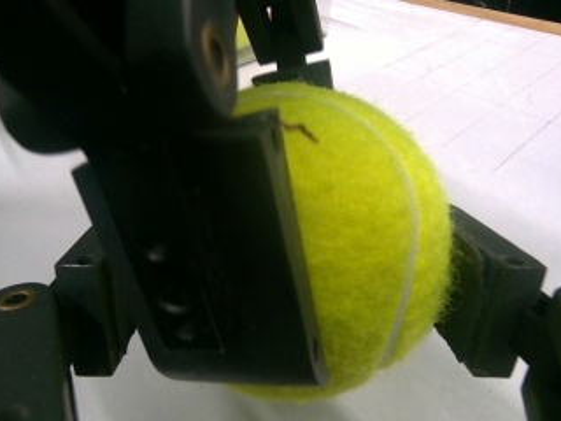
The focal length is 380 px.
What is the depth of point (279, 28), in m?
0.105
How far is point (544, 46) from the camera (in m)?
0.314
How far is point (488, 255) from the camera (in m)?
0.068
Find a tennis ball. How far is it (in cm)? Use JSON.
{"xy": [369, 197], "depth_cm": 5.0}
